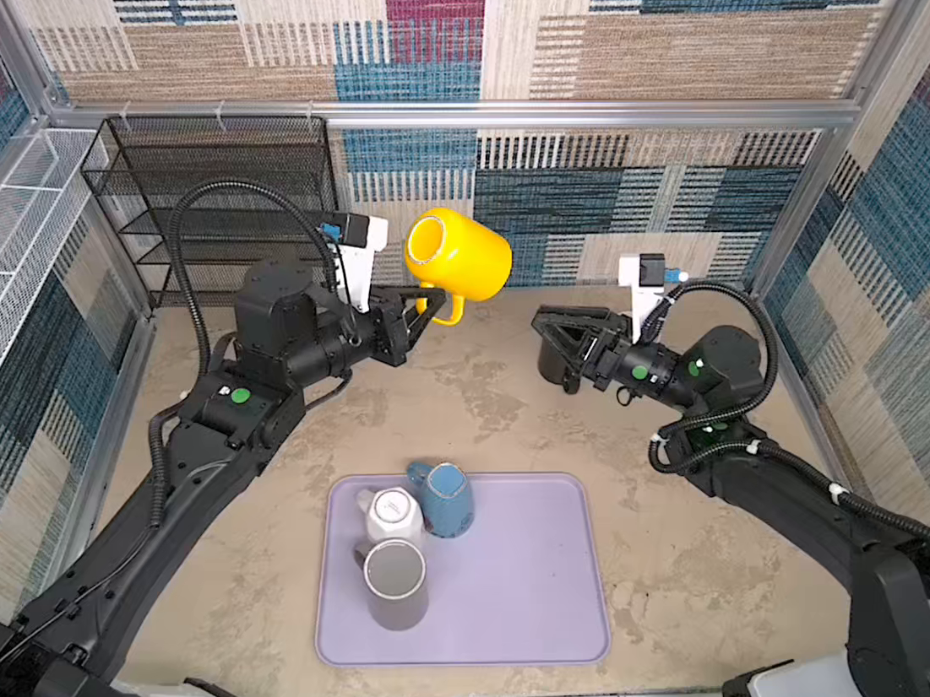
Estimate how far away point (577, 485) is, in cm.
96.1
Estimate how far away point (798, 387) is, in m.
1.143
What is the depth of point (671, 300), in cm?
66.8
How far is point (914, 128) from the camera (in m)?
0.864
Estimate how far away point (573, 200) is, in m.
1.128
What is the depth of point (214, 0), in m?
0.843
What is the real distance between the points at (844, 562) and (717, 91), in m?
0.741
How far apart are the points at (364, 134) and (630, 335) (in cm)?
56.9
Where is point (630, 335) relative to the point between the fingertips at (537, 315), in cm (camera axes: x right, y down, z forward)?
8.9, 2.4, -4.9
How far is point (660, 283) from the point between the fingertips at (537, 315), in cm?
13.5
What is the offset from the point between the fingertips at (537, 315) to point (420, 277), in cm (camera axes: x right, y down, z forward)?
-13.2, -3.5, -6.2
